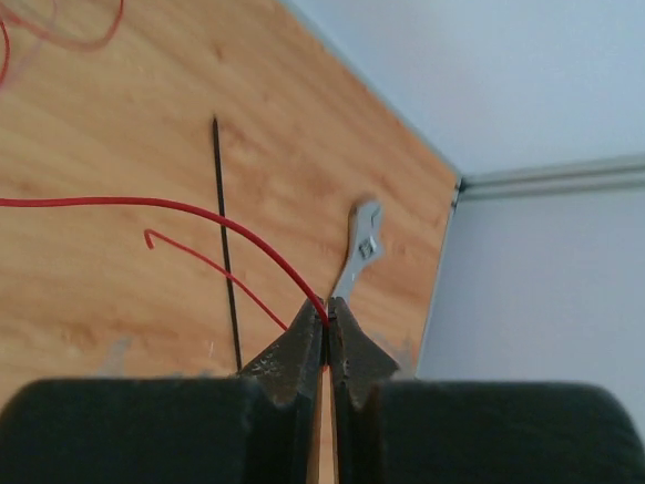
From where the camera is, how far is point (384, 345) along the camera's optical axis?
529 millimetres

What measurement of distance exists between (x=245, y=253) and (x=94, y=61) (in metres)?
0.19

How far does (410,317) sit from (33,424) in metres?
0.56

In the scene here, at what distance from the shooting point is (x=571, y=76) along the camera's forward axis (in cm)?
44.3

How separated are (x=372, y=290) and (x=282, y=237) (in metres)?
0.15

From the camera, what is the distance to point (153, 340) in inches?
13.16

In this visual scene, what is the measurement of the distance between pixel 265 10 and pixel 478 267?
458mm

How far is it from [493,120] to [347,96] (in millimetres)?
197

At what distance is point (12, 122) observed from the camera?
274 mm

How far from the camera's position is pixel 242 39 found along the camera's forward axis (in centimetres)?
39.1

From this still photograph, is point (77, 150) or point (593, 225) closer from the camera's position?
point (77, 150)

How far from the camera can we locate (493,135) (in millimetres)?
576

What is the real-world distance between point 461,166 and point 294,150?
13.49 inches

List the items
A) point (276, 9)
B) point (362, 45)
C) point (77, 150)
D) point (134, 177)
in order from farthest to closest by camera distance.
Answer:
point (362, 45) > point (276, 9) > point (134, 177) > point (77, 150)

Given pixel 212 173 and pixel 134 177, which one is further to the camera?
pixel 212 173

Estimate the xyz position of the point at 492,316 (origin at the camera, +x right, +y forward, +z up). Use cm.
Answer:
(24.3, 60.8, -10.6)

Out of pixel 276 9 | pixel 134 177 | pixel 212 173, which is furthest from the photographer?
pixel 276 9

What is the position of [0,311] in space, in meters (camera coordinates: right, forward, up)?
(-0.201, 0.268, -0.044)

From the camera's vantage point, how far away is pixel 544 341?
0.55 meters

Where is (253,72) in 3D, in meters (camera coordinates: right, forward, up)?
(-0.064, 0.400, 0.156)

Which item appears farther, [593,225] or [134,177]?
[593,225]

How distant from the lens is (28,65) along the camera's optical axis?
0.28 meters

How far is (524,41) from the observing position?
1.371 ft
